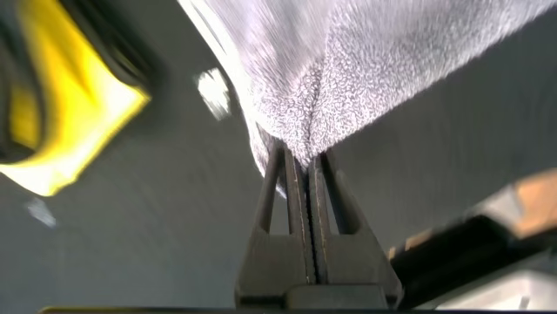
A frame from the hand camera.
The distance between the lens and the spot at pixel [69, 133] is 7 inches.
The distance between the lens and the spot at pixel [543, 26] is 8 inches.
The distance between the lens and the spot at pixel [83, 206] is 10 inches.
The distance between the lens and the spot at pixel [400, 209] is 10 inches.
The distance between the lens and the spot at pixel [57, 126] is 7 inches.
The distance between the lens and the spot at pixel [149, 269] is 11 inches.
